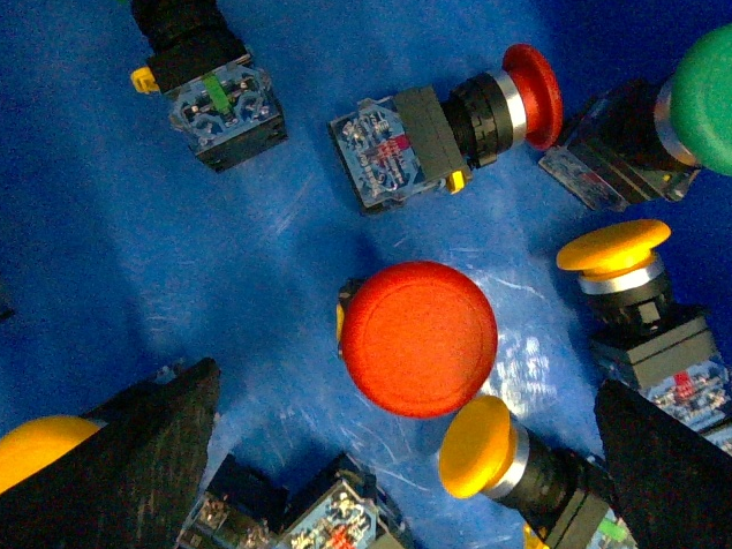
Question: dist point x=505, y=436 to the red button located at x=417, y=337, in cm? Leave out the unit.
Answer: 7.2

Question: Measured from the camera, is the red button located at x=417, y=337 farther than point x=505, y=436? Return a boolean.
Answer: false

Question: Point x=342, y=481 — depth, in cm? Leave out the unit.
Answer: 15.4

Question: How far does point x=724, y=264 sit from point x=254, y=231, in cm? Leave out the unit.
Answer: 17.4

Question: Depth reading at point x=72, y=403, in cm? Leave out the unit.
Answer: 17.2

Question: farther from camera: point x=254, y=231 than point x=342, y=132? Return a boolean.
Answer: true

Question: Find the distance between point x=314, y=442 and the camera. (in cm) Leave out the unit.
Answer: 17.5

